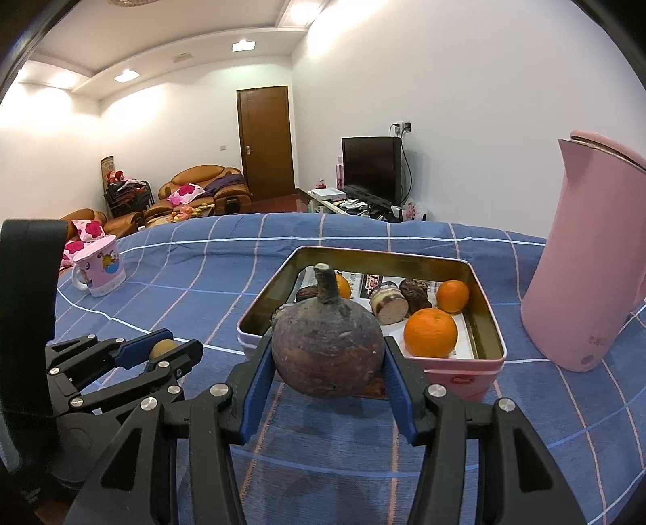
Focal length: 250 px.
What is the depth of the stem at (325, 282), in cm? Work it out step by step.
Real span ~ 1.6 cm
Edge pixels: (323, 263), (329, 302)
Apparent span = sqrt((329 - 323)**2 + (302 - 263)**2) = 39 px
Distance = focal length * real span / apparent span = 250 * 1.6 / 39 = 10.3 cm
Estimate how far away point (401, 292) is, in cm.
23.6
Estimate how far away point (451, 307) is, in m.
0.23
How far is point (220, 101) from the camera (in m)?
3.14
